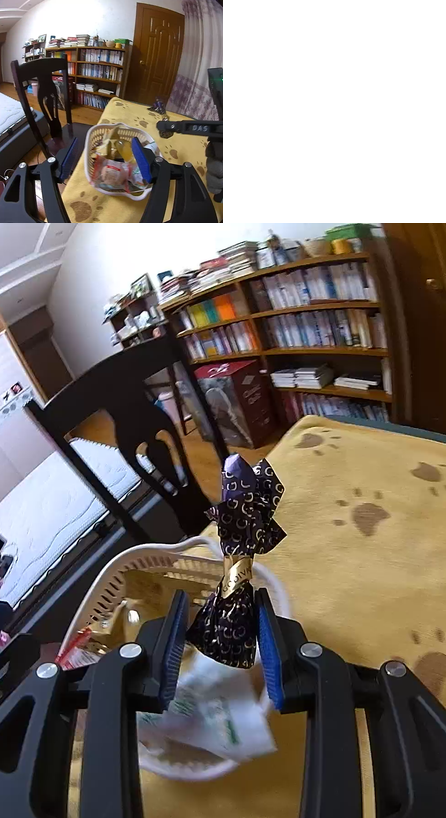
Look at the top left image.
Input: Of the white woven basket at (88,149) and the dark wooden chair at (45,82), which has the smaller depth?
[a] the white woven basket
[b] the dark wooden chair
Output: [a] the white woven basket
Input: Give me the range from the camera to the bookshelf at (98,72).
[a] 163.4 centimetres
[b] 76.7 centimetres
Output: [a] 163.4 centimetres
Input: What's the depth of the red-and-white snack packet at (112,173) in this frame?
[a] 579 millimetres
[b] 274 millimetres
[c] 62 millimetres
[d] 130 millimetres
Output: [d] 130 millimetres
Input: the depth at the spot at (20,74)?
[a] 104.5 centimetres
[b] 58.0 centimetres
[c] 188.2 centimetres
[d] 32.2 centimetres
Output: [d] 32.2 centimetres
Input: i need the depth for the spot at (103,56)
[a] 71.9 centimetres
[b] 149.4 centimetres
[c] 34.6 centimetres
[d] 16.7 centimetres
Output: [b] 149.4 centimetres
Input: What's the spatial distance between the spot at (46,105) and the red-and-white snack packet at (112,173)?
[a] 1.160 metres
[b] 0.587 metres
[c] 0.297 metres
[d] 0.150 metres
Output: [b] 0.587 metres
